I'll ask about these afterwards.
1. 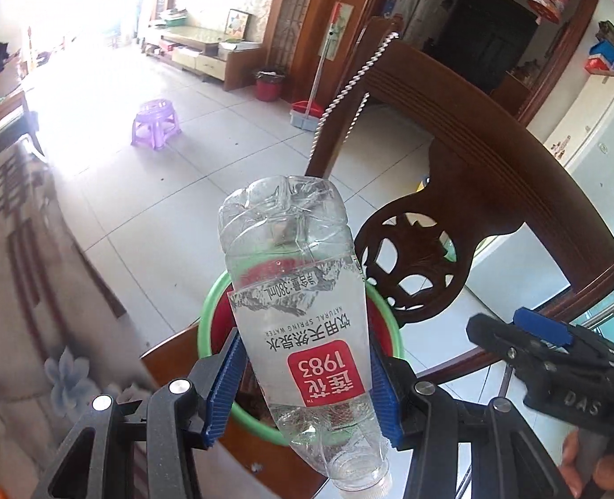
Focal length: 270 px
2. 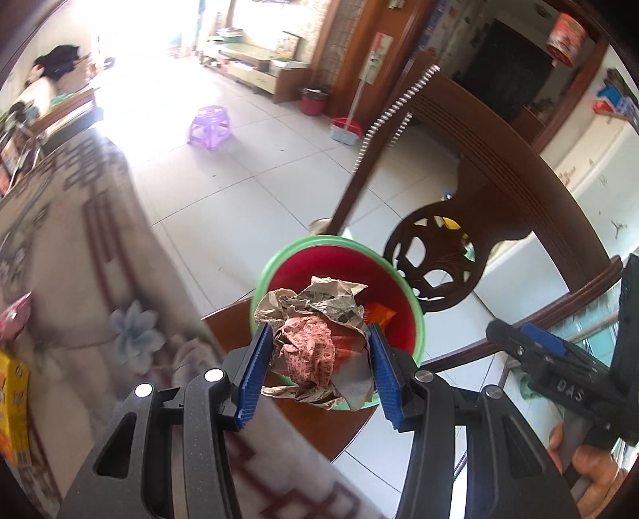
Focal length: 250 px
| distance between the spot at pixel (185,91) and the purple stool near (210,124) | 4.2 ft |
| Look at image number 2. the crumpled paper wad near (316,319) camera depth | 0.4 ft |
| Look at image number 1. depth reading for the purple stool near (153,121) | 4.2 ft |
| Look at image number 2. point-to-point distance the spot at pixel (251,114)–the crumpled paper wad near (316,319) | 7.0 ft |
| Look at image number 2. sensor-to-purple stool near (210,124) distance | 4.1 ft |
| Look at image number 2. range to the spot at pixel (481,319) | 4.1 ft |
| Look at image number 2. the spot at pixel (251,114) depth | 5.6 ft |
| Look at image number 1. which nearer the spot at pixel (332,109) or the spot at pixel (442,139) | the spot at pixel (442,139) |
